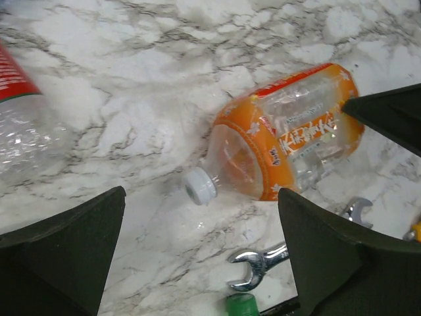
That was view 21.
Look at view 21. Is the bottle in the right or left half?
Right.
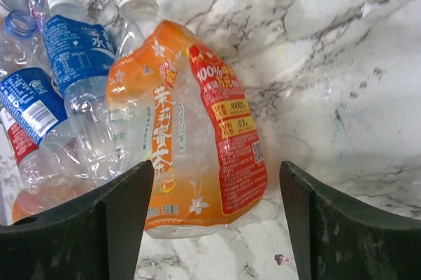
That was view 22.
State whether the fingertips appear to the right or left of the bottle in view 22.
Right.
